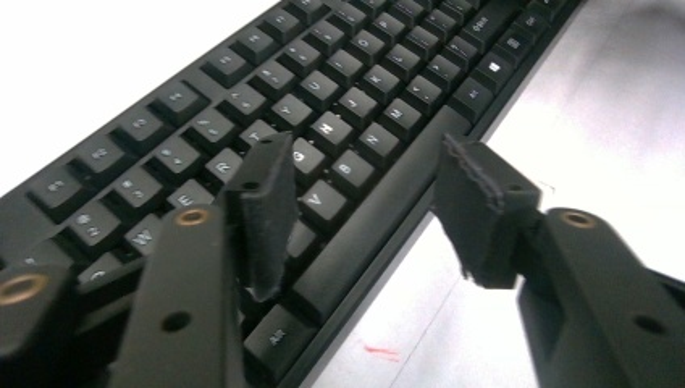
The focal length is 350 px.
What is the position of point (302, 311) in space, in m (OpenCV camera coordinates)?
(-0.014, 0.042, 0.125)

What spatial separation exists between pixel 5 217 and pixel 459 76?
0.20m

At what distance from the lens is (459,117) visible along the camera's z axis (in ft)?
0.54

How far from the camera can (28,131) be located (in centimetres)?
16.0

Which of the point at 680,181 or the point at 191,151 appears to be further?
the point at 680,181

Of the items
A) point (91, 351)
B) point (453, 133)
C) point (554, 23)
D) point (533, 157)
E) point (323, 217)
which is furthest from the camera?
point (554, 23)

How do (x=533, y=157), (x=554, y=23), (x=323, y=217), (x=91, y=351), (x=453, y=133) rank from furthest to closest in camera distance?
(x=554, y=23)
(x=533, y=157)
(x=453, y=133)
(x=323, y=217)
(x=91, y=351)

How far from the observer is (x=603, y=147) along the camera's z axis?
0.19 meters

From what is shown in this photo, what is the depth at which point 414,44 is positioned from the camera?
0.18m

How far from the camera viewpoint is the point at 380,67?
169 mm

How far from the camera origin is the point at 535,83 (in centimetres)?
20.4

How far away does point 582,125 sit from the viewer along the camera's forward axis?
19.4 cm

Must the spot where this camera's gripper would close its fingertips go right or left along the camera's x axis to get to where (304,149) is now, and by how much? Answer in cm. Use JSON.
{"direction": "left", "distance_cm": 2.1}

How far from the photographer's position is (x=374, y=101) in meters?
0.16

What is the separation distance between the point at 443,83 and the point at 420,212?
0.07 m

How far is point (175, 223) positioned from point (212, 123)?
0.269ft

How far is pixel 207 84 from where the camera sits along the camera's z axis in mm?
159

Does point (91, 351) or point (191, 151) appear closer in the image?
point (91, 351)

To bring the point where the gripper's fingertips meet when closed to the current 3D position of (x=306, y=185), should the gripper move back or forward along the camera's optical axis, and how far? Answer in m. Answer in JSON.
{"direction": "forward", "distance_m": 0.035}

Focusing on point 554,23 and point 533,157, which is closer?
point 533,157

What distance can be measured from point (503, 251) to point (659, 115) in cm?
19.7

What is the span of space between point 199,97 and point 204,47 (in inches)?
2.27

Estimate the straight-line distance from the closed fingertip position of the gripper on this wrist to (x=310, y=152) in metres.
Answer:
0.04

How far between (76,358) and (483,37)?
208 mm

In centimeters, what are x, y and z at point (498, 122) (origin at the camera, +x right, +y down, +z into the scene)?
(8.4, -3.9, 18.9)

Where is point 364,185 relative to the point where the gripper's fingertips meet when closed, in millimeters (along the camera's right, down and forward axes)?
(4, 1, 37)

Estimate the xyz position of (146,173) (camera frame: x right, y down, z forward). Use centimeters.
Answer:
(-7.6, -0.8, 13.5)
